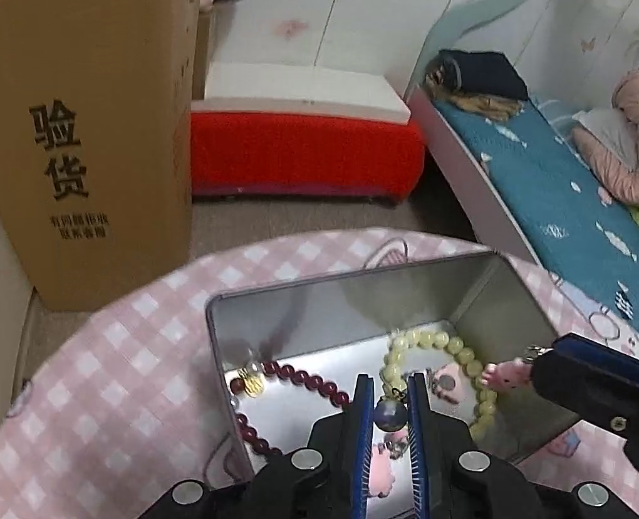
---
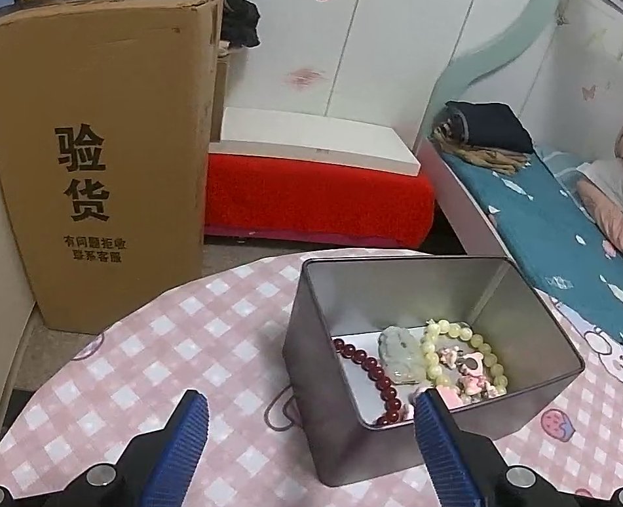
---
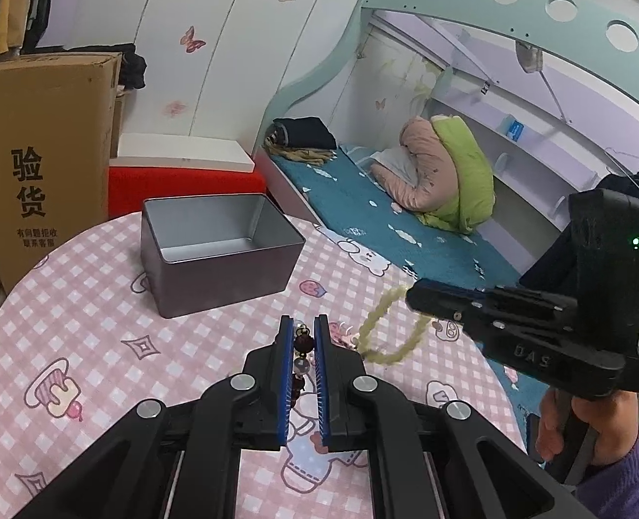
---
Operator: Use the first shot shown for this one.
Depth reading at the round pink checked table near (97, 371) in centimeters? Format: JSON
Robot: {"result_cm": 18}
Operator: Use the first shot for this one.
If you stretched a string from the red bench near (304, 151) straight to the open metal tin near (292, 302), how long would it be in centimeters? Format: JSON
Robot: {"result_cm": 107}
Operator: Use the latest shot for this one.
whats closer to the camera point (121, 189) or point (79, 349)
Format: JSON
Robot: {"result": "point (79, 349)"}
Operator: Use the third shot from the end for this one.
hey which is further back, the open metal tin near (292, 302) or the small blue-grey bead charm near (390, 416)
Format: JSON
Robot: {"result": "open metal tin"}
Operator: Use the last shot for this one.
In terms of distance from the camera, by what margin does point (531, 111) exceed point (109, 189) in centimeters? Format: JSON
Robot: {"result_cm": 39}
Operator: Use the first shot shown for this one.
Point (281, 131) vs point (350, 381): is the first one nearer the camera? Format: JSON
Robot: {"result": false}
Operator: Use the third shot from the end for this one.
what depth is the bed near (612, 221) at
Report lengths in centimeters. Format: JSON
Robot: {"result_cm": 97}
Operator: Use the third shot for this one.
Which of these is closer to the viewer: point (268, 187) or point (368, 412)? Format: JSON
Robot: {"result": "point (368, 412)"}
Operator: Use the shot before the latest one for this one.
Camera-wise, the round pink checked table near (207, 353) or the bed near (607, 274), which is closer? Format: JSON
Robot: {"result": "round pink checked table"}
